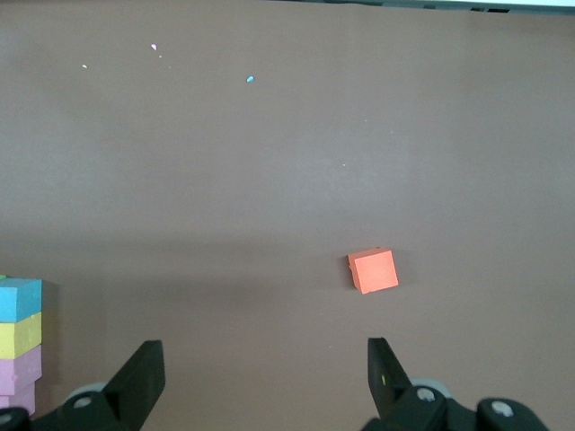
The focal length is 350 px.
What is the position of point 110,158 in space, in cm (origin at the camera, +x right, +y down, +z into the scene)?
(-31.3, -10.2, 60.5)

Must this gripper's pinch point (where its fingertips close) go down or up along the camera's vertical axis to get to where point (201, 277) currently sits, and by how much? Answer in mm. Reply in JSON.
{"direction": "down", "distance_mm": 47}

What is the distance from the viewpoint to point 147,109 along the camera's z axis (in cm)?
60.1

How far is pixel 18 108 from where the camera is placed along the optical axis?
0.599 meters

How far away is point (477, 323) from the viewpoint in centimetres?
62.2

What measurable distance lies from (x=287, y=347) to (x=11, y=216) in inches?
21.33

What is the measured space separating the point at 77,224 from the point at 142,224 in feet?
0.379

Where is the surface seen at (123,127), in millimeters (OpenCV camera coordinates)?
(-290, -155, 602)

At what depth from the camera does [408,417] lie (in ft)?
0.306

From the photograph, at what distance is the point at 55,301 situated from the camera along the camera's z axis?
618 mm

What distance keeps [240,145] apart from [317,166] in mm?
140

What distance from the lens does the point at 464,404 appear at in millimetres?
628

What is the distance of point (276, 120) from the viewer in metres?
0.603

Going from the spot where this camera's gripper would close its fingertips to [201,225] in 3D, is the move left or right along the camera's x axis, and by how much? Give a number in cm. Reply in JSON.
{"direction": "left", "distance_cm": 14.4}

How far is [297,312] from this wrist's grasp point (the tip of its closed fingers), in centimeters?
47.0

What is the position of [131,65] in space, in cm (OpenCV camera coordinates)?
(-27.4, -26.3, 59.7)

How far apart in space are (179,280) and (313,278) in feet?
0.780

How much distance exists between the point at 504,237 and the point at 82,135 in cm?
76.6

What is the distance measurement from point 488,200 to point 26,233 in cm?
82.1

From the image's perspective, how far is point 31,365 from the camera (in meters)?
0.597

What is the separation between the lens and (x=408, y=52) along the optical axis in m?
0.599

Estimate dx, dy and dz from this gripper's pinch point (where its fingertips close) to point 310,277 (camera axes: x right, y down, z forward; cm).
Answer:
(4.7, 4.8, 45.3)
